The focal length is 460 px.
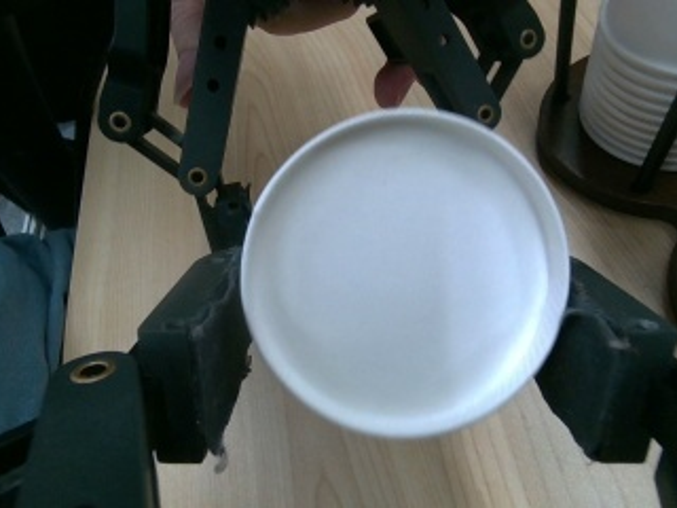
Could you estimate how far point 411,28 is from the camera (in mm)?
123

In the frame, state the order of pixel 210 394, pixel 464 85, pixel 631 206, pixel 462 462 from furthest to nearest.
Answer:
pixel 631 206 > pixel 462 462 > pixel 464 85 > pixel 210 394

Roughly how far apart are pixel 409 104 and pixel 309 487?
21.0 cm

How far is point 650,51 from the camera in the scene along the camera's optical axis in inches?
6.40

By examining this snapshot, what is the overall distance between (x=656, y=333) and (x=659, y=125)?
0.497ft

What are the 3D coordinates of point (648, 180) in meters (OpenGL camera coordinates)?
(0.128, 0.030, -0.186)

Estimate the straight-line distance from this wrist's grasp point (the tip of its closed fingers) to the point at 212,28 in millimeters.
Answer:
76

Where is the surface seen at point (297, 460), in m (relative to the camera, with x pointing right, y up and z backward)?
(-0.016, -0.083, -0.184)

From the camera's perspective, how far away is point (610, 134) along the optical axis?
0.656 ft

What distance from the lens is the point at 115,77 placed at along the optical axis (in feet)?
0.404

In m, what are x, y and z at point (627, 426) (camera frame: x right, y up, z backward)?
(0.045, -0.027, -0.070)

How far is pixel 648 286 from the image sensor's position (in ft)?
0.603

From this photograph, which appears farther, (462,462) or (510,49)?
(462,462)

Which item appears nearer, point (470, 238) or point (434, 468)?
point (470, 238)

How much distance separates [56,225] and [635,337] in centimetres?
47.2

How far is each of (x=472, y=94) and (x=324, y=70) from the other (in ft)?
0.651

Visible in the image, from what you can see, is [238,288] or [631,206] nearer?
[238,288]

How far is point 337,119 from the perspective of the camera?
0.925 feet

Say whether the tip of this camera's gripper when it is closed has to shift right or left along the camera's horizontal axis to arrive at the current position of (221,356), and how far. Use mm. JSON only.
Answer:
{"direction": "left", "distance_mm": 30}

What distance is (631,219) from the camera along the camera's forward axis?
7.88 inches

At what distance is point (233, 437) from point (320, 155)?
0.157m

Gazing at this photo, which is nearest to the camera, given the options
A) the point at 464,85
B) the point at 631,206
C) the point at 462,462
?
the point at 464,85

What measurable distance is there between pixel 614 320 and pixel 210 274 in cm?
6.8

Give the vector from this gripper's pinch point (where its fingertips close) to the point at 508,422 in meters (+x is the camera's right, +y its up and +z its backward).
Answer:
(0.053, -0.057, -0.059)

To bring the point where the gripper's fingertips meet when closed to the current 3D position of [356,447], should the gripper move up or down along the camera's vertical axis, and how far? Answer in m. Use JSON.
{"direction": "down", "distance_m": 0.070}

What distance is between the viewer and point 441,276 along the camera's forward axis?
7.8cm

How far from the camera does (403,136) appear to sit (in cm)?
7.6
